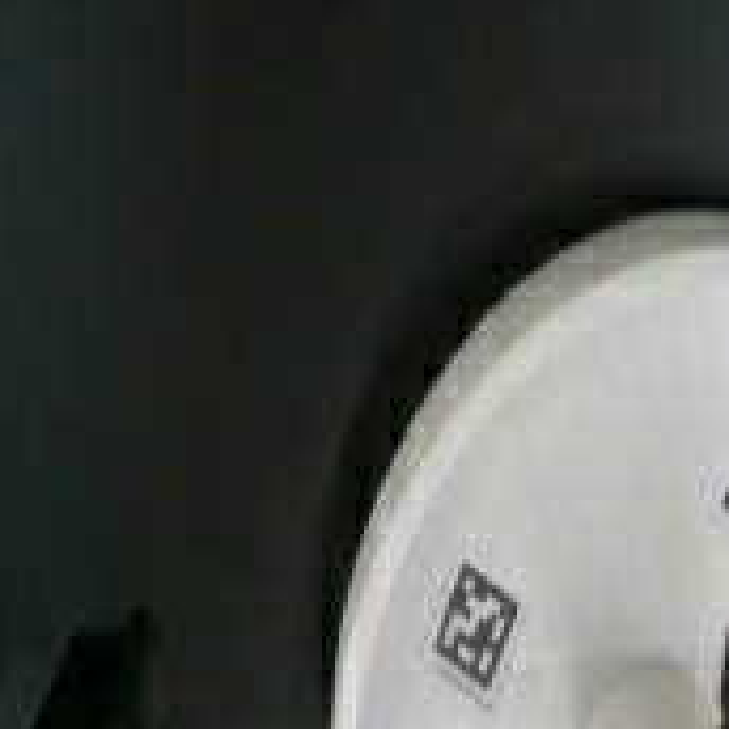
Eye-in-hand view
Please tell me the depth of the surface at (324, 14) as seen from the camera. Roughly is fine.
169mm

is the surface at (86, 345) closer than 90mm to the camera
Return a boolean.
false

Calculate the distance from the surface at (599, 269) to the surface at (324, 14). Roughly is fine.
80mm

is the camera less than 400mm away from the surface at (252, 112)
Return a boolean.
true

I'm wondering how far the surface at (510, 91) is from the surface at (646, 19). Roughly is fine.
36mm

